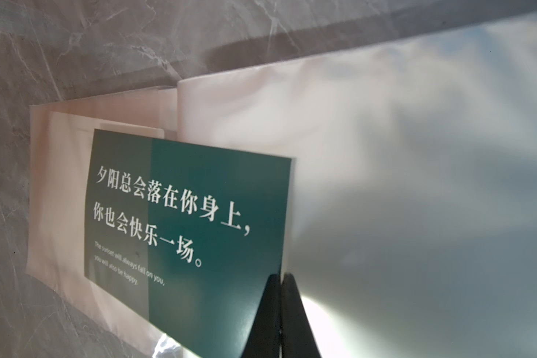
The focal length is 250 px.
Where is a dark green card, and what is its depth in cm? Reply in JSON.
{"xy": [186, 208], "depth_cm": 12.2}
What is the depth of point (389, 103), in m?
0.085
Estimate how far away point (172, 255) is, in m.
0.125
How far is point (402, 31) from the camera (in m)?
0.100
